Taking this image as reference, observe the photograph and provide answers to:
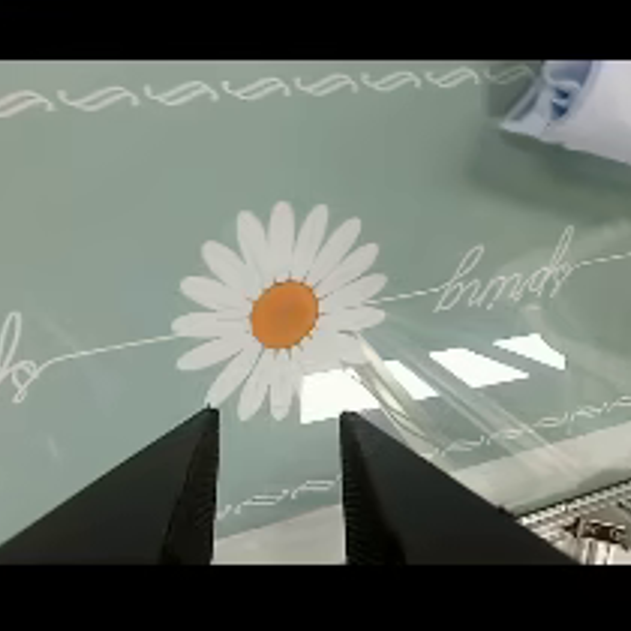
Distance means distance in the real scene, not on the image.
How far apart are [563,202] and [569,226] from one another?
0.056ft

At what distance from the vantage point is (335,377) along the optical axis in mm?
397

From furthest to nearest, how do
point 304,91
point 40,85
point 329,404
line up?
point 329,404, point 304,91, point 40,85

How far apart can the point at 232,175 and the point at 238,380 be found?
0.11 m

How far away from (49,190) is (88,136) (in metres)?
0.03

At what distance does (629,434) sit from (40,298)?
1.378ft

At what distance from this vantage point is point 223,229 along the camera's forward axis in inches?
13.28

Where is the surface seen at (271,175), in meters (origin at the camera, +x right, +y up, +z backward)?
(-0.020, 0.065, -0.337)

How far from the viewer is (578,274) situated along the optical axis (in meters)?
0.45

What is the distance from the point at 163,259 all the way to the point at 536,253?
221 mm

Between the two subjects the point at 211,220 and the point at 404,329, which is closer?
the point at 211,220

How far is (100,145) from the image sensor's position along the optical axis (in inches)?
11.83

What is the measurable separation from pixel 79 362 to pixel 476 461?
0.870 feet

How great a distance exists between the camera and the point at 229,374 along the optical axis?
368mm

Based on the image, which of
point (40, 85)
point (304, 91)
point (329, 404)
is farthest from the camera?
point (329, 404)

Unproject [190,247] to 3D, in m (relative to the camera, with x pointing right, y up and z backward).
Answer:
(-0.058, 0.031, -0.334)

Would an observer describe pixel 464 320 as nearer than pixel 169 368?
No

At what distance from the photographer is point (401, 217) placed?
1.237 feet

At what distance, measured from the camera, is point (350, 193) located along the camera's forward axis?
0.36 meters

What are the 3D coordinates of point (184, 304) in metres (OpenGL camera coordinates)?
(-0.062, 0.005, -0.343)

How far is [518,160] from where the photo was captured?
39.6cm

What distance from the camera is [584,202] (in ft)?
1.40
